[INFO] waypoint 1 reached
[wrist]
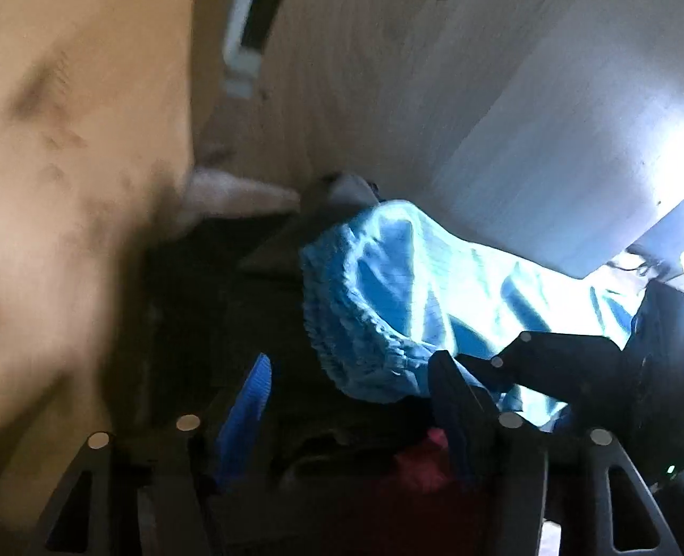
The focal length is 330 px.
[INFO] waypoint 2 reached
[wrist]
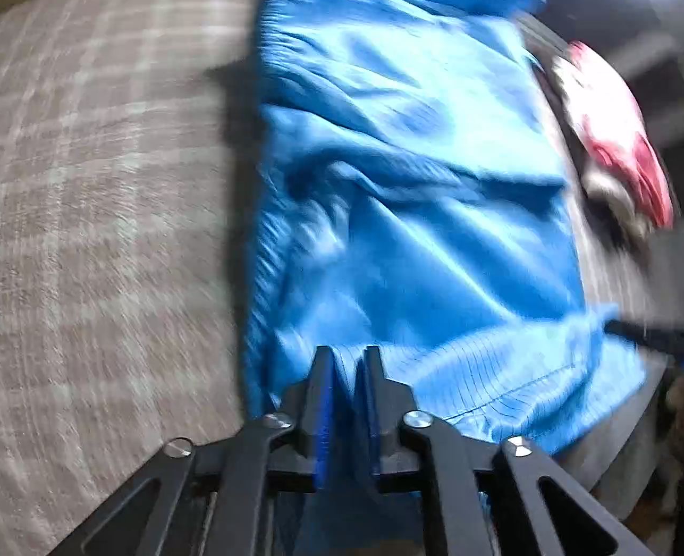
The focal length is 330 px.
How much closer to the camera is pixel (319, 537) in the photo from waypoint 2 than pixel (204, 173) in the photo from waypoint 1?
5.0 inches

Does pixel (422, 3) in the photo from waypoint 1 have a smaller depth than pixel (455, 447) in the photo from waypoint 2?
nope

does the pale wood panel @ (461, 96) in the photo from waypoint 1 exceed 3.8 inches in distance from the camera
yep

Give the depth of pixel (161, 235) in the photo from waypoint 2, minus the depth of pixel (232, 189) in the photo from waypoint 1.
-4.7 inches

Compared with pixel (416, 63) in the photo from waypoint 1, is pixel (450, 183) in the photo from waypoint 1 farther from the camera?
yep

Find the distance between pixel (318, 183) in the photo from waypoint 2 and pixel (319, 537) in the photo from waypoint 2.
7.1 inches

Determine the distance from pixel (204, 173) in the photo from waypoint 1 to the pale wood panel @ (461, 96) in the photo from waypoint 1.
8.6 inches

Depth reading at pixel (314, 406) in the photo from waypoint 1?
6.7 inches

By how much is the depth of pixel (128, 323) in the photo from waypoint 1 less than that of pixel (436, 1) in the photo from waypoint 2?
2.9 inches

